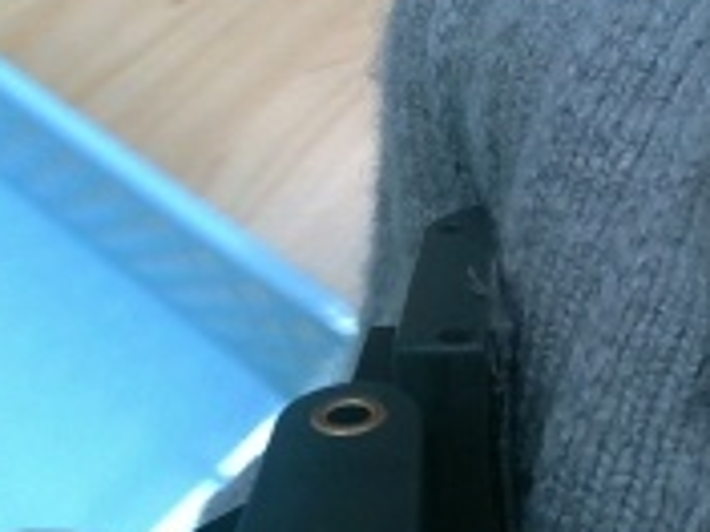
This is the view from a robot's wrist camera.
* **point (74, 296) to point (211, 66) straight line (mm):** 96
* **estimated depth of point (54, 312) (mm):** 287
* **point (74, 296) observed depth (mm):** 288
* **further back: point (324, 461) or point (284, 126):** point (284, 126)
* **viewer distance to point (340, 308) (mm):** 174
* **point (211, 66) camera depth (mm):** 328
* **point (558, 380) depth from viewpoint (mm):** 83
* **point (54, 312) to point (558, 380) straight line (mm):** 230
